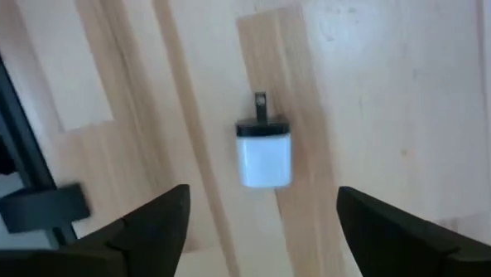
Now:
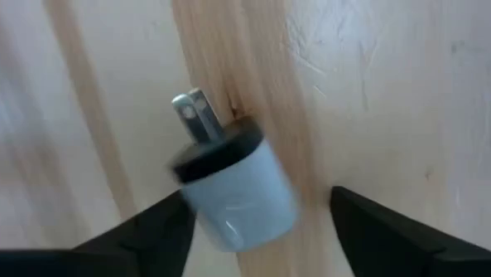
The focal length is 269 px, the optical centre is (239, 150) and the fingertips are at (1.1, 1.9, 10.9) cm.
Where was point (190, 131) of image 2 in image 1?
[256, 111]
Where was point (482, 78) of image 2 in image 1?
[436, 93]
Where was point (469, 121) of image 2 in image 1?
[431, 119]
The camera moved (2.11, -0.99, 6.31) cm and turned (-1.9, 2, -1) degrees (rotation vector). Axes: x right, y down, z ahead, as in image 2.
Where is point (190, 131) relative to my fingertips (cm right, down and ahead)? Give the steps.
In image 1: (256, 111)
Lens distortion: small
Corrected for the turn = (256, 111) rotated by (1.9, -2, 1) degrees = (247, 102)
Shift in x = 247 - 190 = 57 px
Pixels from centre = 247 - 239 = 8 px
Depth = (focal length * move right - pixels from centre * move ahead) / shift = (269 * 2.11 - 8 * 6.31) / 57 = (567.59 - 50.48) / 57 = 517.11 / 57 = 9.1 cm
Right of the camera = (x - centre x) * depth / focal length = (190 - 239) * 9.1 / 269 = -1.7 cm
Down from the camera = (y - centre y) * depth / focal length = (131 - 150) * 9.1 / 269 = -0.6 cm
Offset = (right, down, depth) - fingertips = (-1.7, -0.6, 9.1) - (1.1, 1.9, 10.9) = (-2.8, -2.5, -1.8) cm
Between the fingers? no
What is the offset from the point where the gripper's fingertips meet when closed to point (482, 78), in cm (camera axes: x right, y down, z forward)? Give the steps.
In image 1: (436, 93)
Lens distortion: small
Corrected for the turn = (436, 93) rotated by (1.9, -2, 1) degrees = (424, 88)
Shift in x = 424 - 482 = -58 px
Pixels from centre = 424 - 239 = 185 px
Depth = (focal length * move right - pixels from centre * move ahead) / shift = (269 * 2.11 - 185 * 6.31) / (-58) = (567.59 - 1167.35) / (-58) = -599.76 / (-58) = 10.3 cm
Right of the camera = (x - centre x) * depth / focal length = (482 - 239) * 10.3 / 269 = 9.3 cm
Down from the camera = (y - centre y) * depth / focal length = (78 - 150) * 10.3 / 269 = -2.8 cm
Offset = (right, down, depth) - fingertips = (9.3, -2.8, 10.3) - (1.1, 1.9, 10.9) = (8.2, -4.7, -0.6) cm
Between the fingers? no
